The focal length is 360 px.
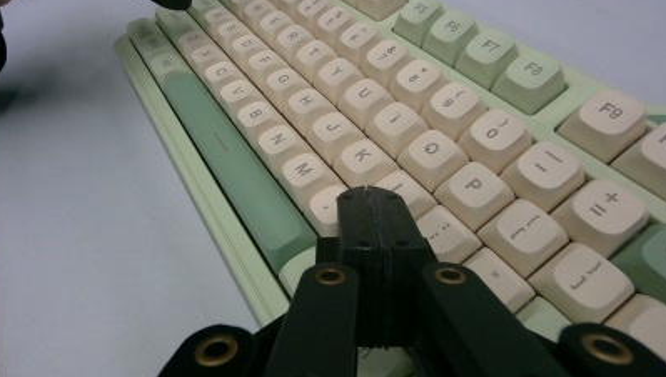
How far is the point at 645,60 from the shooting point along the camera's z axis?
0.553ft

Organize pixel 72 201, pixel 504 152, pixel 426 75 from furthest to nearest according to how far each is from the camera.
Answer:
pixel 72 201 → pixel 426 75 → pixel 504 152

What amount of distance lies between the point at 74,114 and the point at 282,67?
14.6 centimetres

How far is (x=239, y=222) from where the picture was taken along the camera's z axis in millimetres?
127

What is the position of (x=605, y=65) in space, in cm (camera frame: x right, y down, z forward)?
(13.0, -5.8, 17.1)

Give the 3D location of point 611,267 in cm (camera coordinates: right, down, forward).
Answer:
(7.0, 2.0, 9.0)

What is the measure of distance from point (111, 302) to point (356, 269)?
122 mm

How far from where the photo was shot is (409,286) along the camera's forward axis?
0.072 meters

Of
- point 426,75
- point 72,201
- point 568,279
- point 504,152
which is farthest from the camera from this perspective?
point 72,201

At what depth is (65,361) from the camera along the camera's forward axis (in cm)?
13.3

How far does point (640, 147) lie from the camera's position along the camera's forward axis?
102 mm

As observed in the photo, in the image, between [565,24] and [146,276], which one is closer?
[146,276]

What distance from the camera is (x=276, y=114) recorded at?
0.149 meters

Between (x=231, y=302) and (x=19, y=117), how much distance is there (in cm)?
20.5

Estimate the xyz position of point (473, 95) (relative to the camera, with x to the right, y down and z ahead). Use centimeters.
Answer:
(4.9, -3.2, 12.6)

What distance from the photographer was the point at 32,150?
20.7cm

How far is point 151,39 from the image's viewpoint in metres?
0.202

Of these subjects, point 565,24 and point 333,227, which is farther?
point 565,24

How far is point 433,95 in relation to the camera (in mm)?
132

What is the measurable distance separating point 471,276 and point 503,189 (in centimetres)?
5.1

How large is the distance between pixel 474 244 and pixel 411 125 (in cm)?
4.8

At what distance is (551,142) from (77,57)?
30.1 cm

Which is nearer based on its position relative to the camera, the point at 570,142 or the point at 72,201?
the point at 570,142
